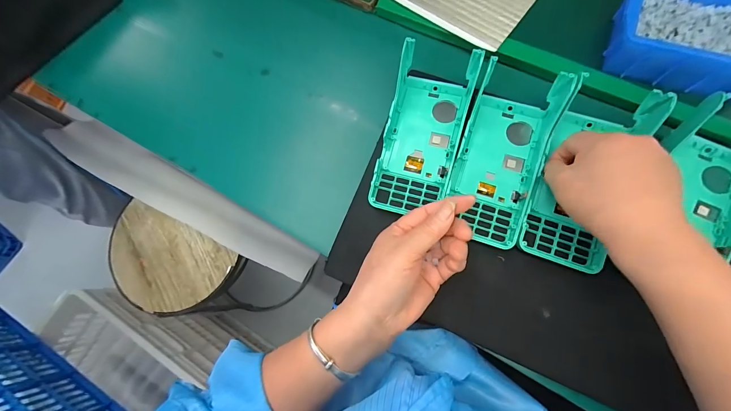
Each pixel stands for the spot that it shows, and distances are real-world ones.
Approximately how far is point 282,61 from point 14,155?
500mm

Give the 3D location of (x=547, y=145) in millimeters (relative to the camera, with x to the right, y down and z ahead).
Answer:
(175, -58, 304)

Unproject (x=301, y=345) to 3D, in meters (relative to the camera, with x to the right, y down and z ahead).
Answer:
(-0.056, 0.121, 0.273)

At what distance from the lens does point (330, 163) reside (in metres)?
0.675

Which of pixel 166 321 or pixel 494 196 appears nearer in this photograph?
pixel 494 196

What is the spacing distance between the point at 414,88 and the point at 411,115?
33mm

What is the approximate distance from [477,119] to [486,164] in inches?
1.98

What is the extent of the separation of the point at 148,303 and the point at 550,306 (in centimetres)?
68.0

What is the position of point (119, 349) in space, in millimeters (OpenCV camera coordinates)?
(-731, 425, 936)

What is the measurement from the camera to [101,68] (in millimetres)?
433

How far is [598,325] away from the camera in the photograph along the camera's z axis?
27.4 cm

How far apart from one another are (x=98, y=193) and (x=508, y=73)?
925 mm

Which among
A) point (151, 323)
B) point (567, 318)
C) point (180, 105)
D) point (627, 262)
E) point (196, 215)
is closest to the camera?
point (627, 262)

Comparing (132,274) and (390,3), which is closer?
(390,3)

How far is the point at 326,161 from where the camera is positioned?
0.671 m

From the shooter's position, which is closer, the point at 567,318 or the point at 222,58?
the point at 567,318

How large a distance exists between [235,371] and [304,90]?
49.5cm

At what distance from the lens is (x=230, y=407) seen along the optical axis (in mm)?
261

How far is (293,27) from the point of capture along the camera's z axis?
0.546m

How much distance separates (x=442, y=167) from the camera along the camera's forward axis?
331 mm

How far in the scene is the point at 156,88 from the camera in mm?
466

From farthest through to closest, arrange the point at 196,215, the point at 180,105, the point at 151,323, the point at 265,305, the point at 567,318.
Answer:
1. the point at 265,305
2. the point at 151,323
3. the point at 196,215
4. the point at 180,105
5. the point at 567,318

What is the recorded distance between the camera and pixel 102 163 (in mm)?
687
